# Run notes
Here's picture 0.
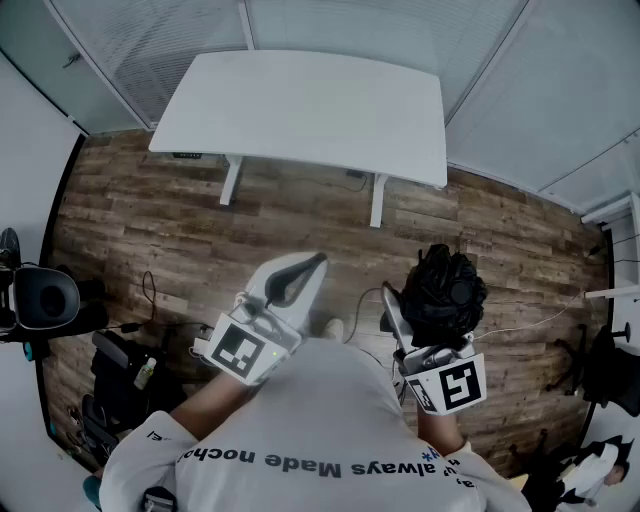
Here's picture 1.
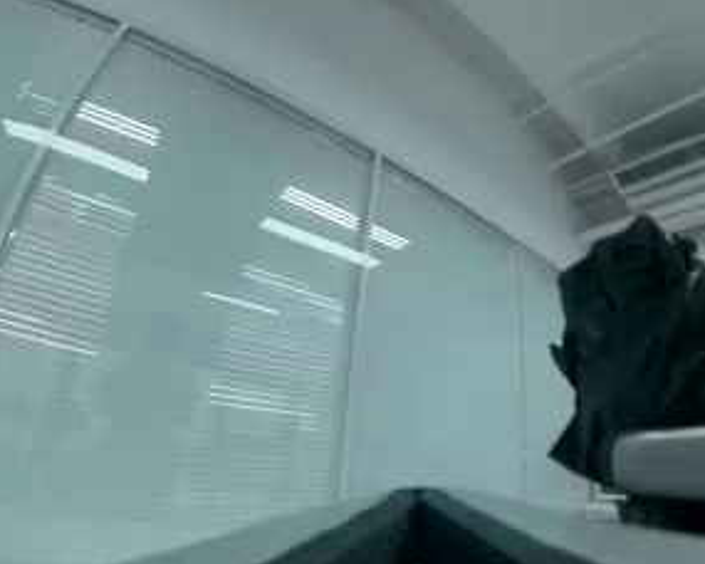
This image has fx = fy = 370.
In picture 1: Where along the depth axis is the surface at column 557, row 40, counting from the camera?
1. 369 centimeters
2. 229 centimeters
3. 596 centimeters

2

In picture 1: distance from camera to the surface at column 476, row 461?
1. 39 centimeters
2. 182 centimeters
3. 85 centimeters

2

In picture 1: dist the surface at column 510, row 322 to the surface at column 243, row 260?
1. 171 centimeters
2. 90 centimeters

1

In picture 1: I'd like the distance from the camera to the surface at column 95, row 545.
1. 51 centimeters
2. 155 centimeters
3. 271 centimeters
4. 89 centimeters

4

